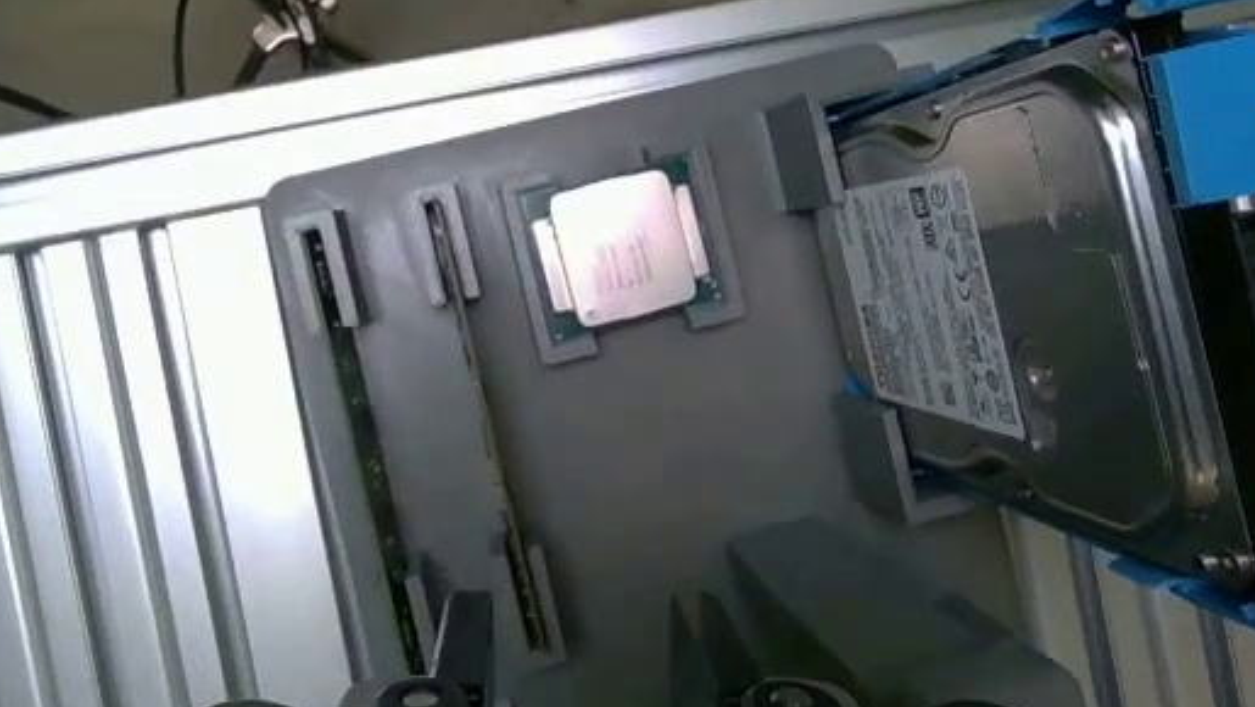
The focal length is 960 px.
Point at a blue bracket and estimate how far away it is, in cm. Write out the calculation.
Position in the image: (1212, 115)
Edges: (1201, 32), (1238, 196)
Apparent span = sqrt((1238 - 1201)**2 + (196 - 32)**2) = 168 px
True span ~ 2.8 cm
Distance from the camera = focal length * true span / apparent span = 960 * 2.8 / 168 = 16.0 cm
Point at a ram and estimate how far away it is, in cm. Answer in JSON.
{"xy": [371, 483], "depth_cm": 28.4}
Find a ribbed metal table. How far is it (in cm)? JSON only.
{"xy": [23, 469], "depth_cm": 30.0}
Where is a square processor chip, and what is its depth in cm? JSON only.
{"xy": [622, 257], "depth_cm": 29.1}
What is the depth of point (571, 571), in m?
0.30
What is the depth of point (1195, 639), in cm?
31.7
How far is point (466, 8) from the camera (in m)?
1.18
